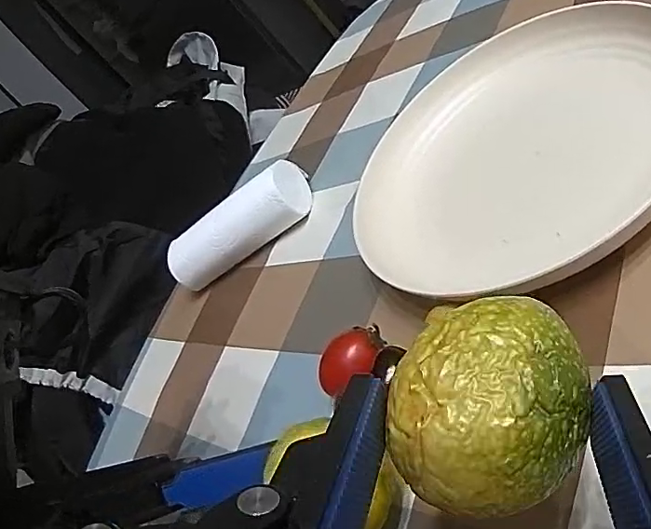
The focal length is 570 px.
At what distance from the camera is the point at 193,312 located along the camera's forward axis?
18.11 inches

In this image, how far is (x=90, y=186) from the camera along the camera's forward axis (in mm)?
765

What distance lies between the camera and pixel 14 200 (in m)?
0.721

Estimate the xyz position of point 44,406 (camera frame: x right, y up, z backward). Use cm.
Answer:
(-40.8, -19.2, -72.1)

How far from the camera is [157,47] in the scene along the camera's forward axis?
2.243 m

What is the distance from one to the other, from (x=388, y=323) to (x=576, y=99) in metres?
0.154

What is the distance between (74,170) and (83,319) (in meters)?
0.223

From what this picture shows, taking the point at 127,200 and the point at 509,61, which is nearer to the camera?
the point at 509,61

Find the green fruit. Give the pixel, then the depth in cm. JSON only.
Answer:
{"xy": [489, 417], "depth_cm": 9.5}

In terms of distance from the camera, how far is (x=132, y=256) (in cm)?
68.9

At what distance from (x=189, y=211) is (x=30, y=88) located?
2732mm

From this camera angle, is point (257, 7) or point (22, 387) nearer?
point (22, 387)

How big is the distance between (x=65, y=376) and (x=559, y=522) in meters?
0.702

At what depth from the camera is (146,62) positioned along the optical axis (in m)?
2.359

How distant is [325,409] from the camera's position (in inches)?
10.94

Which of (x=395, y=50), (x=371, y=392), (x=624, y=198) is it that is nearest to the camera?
(x=371, y=392)

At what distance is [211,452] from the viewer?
33.0cm

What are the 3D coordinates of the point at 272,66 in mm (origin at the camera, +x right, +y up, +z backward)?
(-230, 741, -2095)
